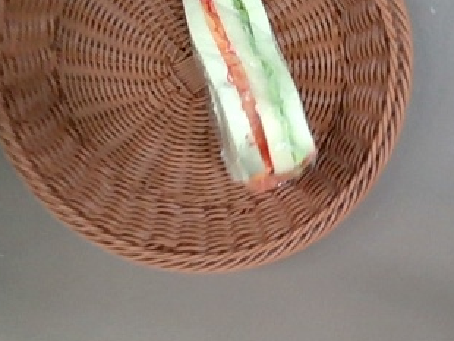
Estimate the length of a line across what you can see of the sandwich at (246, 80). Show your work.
Real span ≈ 5.1 cm
Edge pixels: (210, 92), (287, 67)
Apparent span = √((287 − 210)² + (92 − 67)²) = 81 px
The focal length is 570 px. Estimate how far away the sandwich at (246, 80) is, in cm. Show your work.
Distance = focal length × real span ÷ apparent span = 570 × 5.1 ÷ 81 = 35.9 cm
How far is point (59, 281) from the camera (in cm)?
50.3
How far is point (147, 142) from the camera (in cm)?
44.9
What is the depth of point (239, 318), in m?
0.513
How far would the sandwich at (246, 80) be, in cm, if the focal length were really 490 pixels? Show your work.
Distance = focal length × real span ÷ apparent span = 490 × 5.1 ÷ 81 = 30.9 cm
